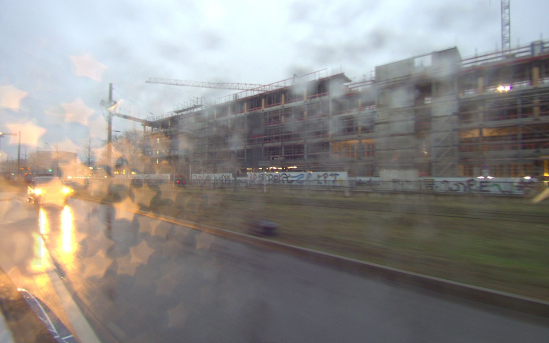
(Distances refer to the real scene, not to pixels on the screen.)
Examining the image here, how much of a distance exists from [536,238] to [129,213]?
45.8 feet

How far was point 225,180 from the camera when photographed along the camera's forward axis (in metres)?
63.5

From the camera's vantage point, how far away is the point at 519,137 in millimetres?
38033

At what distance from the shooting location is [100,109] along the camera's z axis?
2468cm

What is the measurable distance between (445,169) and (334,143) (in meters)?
16.6

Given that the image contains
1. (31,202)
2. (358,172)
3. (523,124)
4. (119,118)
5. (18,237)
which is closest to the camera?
(18,237)

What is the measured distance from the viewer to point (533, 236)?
8058mm

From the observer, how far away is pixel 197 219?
10020mm

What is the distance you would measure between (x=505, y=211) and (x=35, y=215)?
28068 mm

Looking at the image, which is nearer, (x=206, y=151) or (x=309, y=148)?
(x=309, y=148)

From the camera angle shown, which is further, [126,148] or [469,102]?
[469,102]

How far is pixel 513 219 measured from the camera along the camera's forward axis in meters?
12.8

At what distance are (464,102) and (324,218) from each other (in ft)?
120

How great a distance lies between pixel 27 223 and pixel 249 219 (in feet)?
26.2

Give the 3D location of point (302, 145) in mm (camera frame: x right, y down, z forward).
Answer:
(5989, -4413, 52486)

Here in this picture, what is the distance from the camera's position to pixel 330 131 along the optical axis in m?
48.9

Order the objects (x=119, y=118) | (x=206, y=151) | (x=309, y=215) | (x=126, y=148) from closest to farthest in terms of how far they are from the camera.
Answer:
(x=309, y=215) → (x=126, y=148) → (x=119, y=118) → (x=206, y=151)

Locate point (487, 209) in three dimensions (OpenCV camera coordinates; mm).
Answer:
(13872, 2420, 18200)

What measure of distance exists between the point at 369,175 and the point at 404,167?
11874mm

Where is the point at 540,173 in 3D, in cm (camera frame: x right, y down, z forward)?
(3028, 38, 3193)

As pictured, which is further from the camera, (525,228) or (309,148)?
(309,148)

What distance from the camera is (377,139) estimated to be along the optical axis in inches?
1719

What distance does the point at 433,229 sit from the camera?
27.7ft
